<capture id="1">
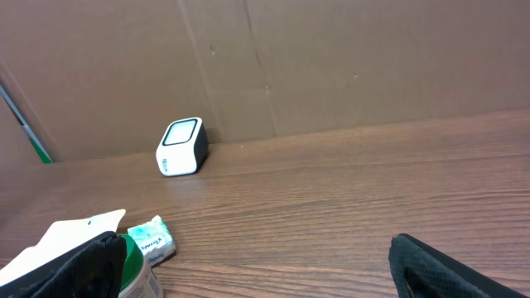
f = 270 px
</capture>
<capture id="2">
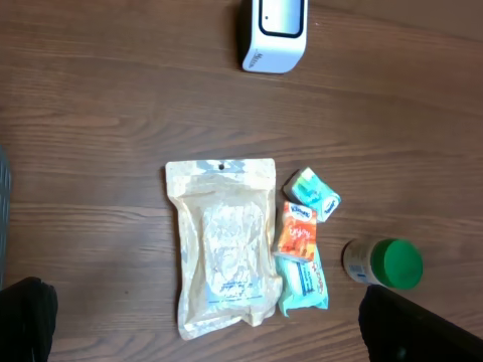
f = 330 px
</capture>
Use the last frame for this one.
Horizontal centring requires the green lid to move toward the left.
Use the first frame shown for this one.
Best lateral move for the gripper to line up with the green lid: left.
